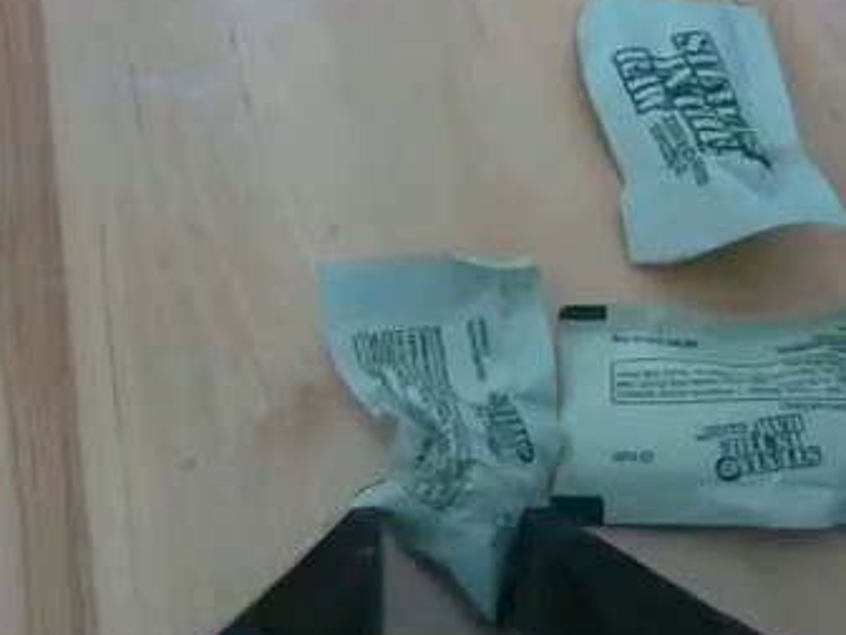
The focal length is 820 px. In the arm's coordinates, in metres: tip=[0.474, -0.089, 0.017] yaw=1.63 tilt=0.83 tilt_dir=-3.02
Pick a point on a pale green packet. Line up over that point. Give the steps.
Pale green packet: at (804, 422)
Spot straight below the gripper: (458, 545)
Gap right in the picture ≈ 0.046 m
Gap up in the picture ≈ 0.013 m
Picture right, in the arm's axes = (cos(yaw), sin(yaw)) = (cos(1.63), sin(1.63)) = (-0.059, 0.998)
Picture up, in the arm's axes = (-sin(yaw), cos(yaw)) = (-0.998, -0.059)
Move = gap right × picture right + gap up × picture up = 0.046 × (-0.059, 0.998) + 0.013 × (-0.998, -0.059) = (-0.016, 0.045) m
Target = tip + move = (0.474, -0.089) + (-0.016, 0.045) = (0.458, -0.044) m
Distance to move = √((-0.016)² + 0.045²) = 0.048 m
Lined up already (within 0.02 m)? 0.048 ≥ 0.02, so no
